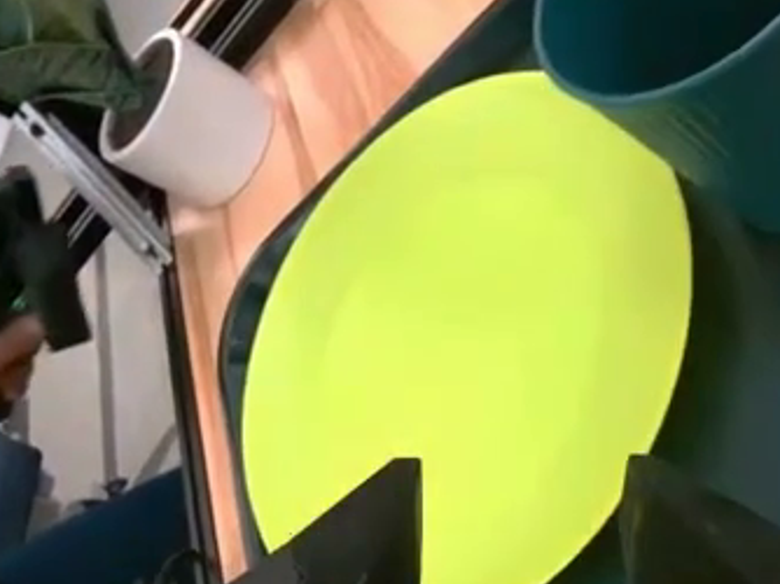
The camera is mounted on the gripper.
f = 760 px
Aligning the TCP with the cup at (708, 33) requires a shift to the right.
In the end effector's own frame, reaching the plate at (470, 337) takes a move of 2 millimeters to the left, 51 millimeters down and 220 millimeters forward.
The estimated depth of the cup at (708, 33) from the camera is 241 millimeters.
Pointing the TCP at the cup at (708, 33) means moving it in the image up.
